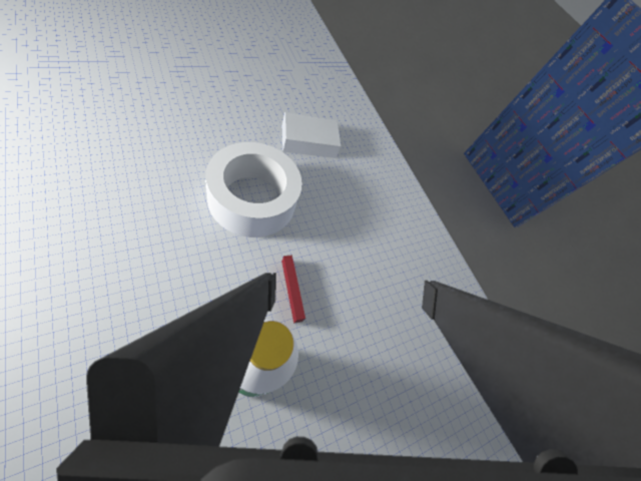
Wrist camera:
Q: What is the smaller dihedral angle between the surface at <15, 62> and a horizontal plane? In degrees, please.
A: 0°
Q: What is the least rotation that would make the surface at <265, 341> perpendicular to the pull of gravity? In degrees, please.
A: 0°
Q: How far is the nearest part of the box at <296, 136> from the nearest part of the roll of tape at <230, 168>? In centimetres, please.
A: 4.4 centimetres
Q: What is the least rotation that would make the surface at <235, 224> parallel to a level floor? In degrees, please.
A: 90°
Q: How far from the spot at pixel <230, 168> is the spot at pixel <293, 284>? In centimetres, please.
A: 16.8 centimetres
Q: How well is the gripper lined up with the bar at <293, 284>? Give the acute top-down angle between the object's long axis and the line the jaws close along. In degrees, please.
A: 74°
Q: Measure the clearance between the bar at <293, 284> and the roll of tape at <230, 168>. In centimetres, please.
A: 3.9 centimetres
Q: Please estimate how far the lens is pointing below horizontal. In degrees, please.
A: 58°
